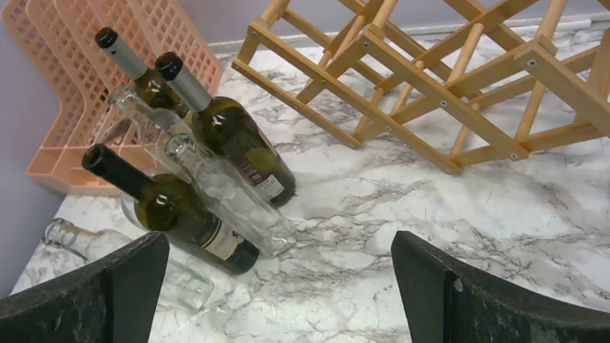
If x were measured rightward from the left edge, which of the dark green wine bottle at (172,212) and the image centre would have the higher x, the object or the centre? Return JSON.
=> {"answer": "the centre"}
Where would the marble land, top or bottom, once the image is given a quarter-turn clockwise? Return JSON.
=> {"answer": "bottom"}
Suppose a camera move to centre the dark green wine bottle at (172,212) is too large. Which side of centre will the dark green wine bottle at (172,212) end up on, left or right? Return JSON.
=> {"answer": "right"}
